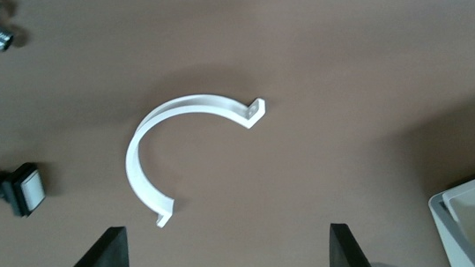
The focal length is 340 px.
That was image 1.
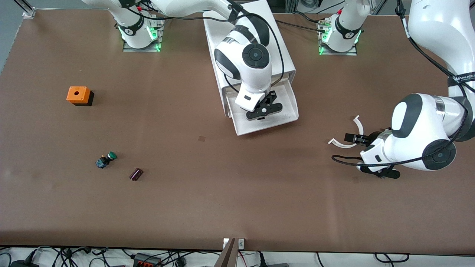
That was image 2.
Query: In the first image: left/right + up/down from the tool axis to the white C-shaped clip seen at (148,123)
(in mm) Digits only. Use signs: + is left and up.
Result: +95, +25
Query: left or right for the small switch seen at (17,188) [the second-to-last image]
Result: left
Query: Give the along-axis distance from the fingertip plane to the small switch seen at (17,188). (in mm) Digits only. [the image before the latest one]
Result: 185
